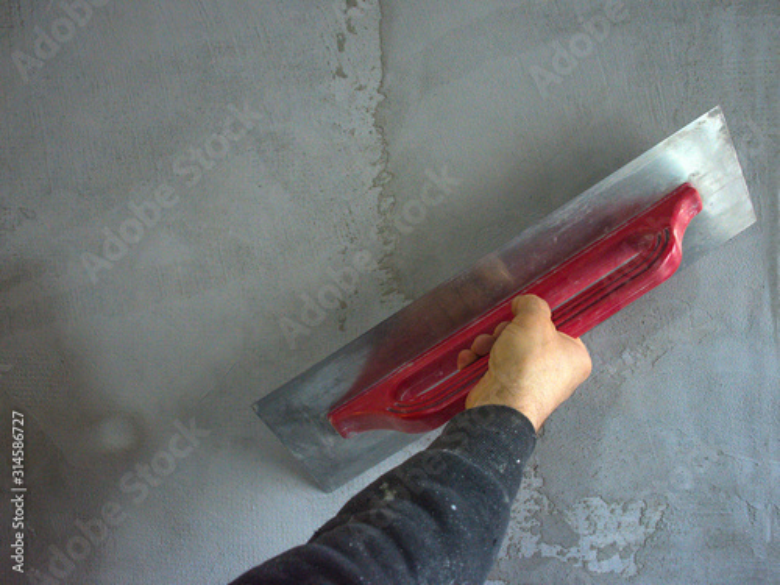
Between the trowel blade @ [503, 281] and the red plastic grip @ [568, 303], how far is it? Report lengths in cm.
approximately 6.0cm
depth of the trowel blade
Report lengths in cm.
approximately 57.4cm
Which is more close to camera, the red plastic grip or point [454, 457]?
point [454, 457]
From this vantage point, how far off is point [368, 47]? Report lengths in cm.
approximately 61.3cm
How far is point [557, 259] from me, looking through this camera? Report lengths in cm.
approximately 57.4cm
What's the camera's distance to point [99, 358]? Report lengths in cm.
approximately 63.9cm
